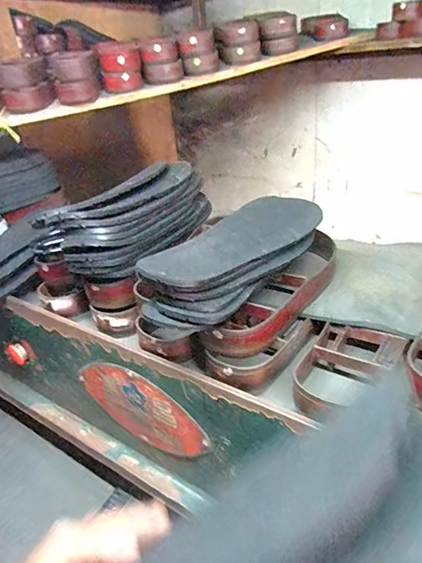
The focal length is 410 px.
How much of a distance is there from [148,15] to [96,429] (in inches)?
66.40

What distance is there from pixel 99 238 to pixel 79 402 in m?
0.311

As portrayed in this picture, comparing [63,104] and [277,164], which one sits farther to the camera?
[277,164]

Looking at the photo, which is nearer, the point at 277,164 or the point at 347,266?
the point at 347,266

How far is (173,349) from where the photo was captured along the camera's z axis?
20.10 inches

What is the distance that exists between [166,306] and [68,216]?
0.598 ft

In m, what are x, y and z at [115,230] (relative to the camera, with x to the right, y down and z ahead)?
(-0.123, -0.066, 0.537)

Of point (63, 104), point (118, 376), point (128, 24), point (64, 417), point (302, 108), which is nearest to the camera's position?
point (118, 376)

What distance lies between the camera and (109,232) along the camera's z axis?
52.8 centimetres

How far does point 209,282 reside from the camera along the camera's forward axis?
43.4cm

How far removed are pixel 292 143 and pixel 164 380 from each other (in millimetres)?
1330

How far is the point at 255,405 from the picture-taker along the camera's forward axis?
430 millimetres

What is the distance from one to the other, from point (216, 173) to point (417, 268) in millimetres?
1374

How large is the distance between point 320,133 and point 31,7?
1.014 metres

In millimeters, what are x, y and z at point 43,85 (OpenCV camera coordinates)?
(-337, -394, 843)

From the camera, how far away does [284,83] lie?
4.865 feet

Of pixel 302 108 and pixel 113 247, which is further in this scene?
pixel 302 108

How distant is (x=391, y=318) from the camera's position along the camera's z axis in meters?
0.491

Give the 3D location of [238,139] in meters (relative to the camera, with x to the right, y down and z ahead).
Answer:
(0.114, -0.594, 1.732)

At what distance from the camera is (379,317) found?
1.628 feet

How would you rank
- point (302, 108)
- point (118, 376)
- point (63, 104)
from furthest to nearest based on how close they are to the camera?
1. point (302, 108)
2. point (63, 104)
3. point (118, 376)

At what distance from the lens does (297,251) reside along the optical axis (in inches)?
20.87

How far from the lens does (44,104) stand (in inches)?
32.87
